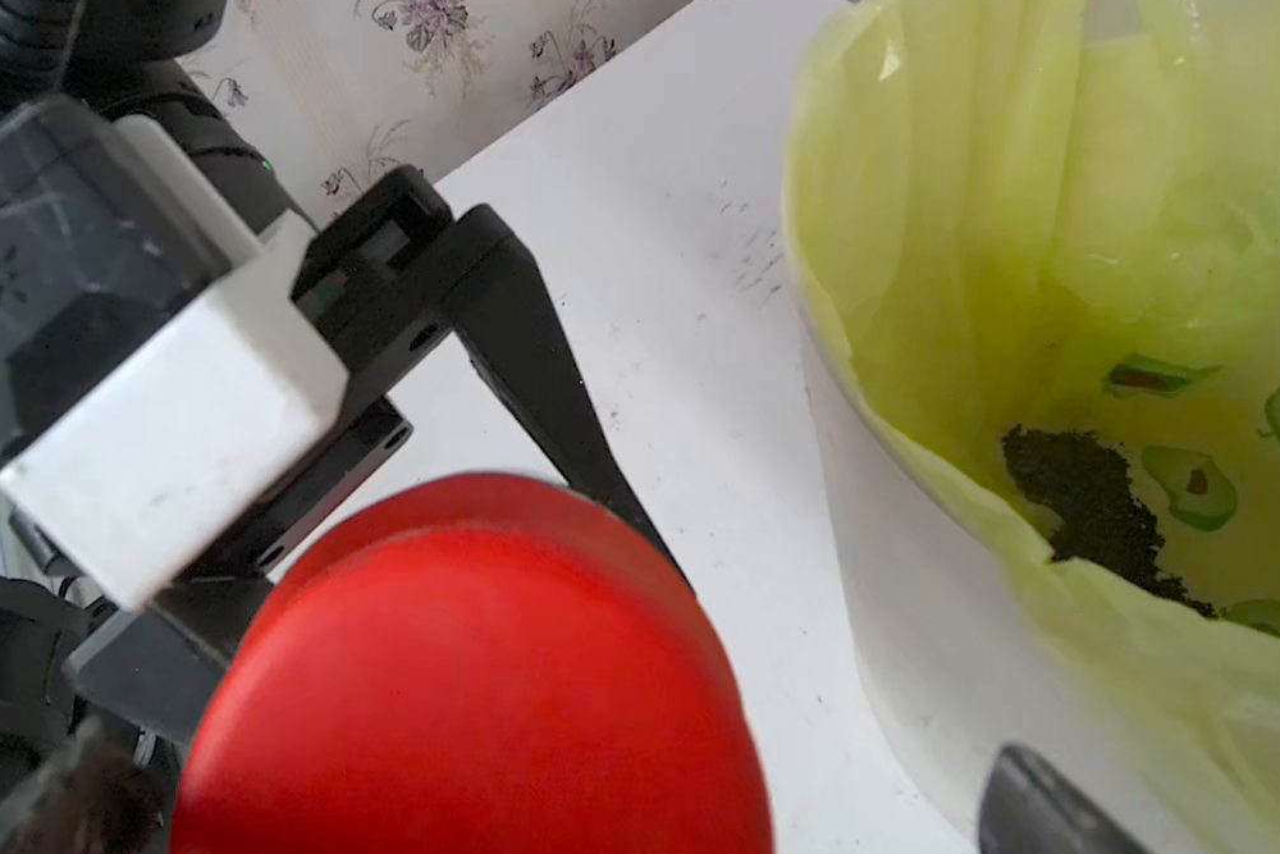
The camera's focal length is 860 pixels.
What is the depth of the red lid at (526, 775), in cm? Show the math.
Physical size ≈ 6.2 cm
Edges: (184, 775), (760, 775)
Size in pixels = 760 - 184 = 576 px
Distance from the camera = focal length * physical size / size in pixels = 860 * 6.2 / 576 = 9.3 cm
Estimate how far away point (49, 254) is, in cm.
9.5
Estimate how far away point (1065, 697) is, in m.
0.170
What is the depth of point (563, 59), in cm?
84.7
